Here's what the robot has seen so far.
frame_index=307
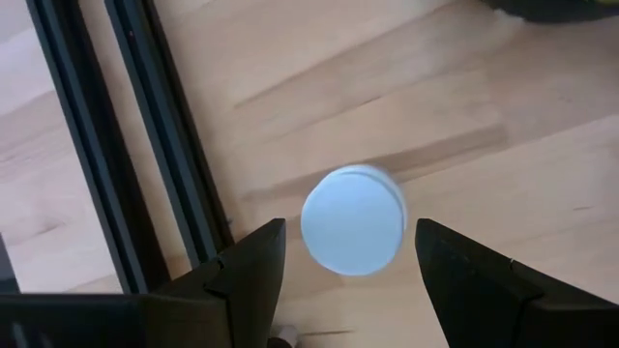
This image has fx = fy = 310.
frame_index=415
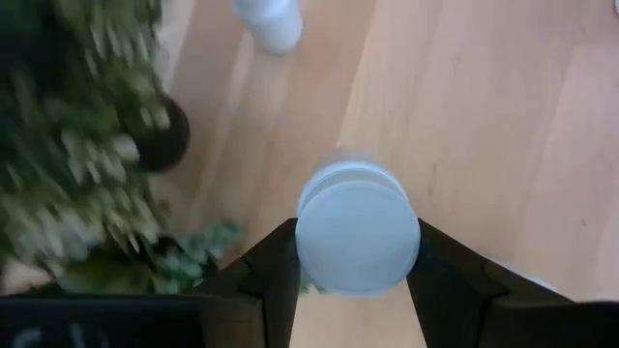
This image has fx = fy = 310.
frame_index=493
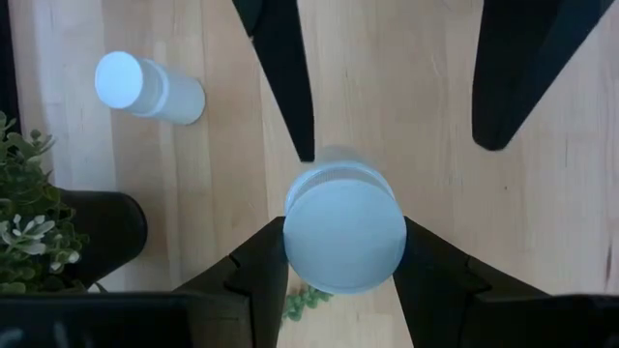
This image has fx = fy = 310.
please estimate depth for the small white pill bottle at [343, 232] roughly 0.085 meters
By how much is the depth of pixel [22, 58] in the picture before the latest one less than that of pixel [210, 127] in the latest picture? 0.171 meters
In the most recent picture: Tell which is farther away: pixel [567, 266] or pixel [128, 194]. pixel [128, 194]
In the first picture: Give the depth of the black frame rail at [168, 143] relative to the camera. roughly 0.178 meters
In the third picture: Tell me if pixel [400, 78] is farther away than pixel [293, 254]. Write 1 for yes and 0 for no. 1
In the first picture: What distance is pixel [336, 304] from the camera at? roughly 0.174 meters
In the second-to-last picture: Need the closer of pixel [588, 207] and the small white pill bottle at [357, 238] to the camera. the small white pill bottle at [357, 238]
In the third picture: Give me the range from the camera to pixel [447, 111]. roughly 0.217 meters
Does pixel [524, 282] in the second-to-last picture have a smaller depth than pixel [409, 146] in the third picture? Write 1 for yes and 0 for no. 1
